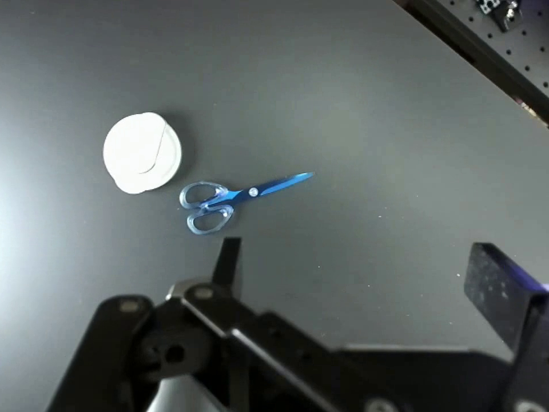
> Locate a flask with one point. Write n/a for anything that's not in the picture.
n/a
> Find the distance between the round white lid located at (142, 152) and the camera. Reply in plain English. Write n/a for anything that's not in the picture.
About 48.1 centimetres from the camera.
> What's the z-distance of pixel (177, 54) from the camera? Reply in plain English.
It's roughly 49.5 centimetres from the lens.
